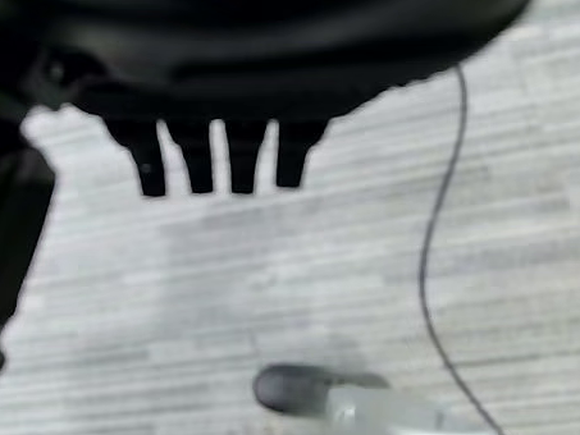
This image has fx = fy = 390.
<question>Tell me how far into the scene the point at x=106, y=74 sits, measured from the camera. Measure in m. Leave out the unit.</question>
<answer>0.058</answer>
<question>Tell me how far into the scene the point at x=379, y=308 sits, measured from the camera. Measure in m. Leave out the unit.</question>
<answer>0.613</answer>
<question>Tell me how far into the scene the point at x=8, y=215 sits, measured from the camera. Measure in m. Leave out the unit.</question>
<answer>0.069</answer>
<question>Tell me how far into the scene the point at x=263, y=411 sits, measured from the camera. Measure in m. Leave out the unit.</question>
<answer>0.594</answer>
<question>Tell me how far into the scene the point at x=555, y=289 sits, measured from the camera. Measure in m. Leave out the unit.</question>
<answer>0.609</answer>
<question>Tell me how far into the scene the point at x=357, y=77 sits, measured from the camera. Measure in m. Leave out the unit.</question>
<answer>0.065</answer>
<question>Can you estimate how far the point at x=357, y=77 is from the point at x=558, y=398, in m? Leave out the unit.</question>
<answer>0.687</answer>
